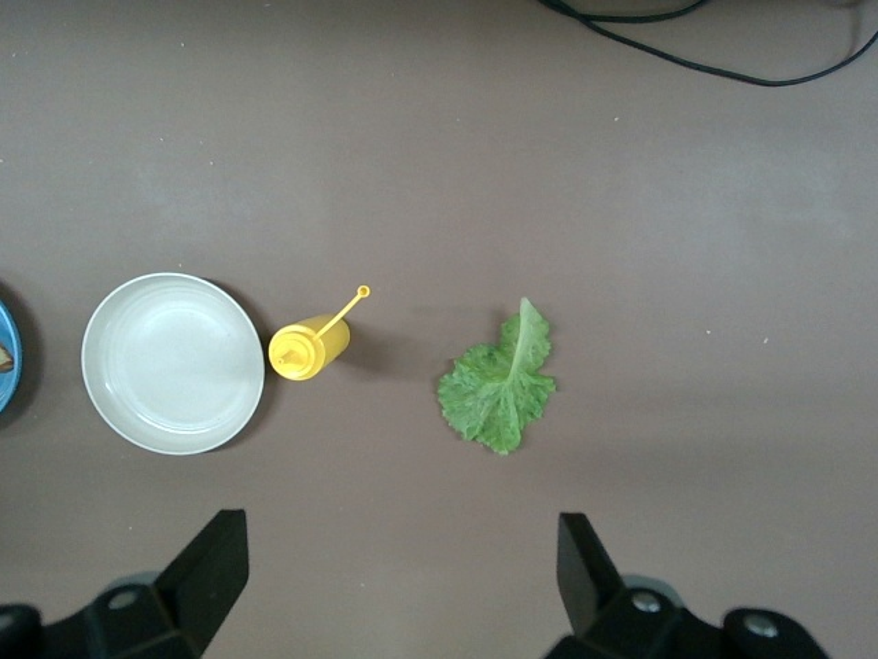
### L/R offset to the yellow squeeze bottle from the tips?
0.099m left

### To get my fingers lined up with the leaf @ x=495, y=391, which way and how far do I move sideways?
0.072m right

### Which vertical adjustment, up or down in the camera picture, aims the jaws straight at the yellow squeeze bottle?
up

### How much farther forward along the gripper's pointing direction is the leaf @ x=495, y=391 than the fingertips?
about 0.402m

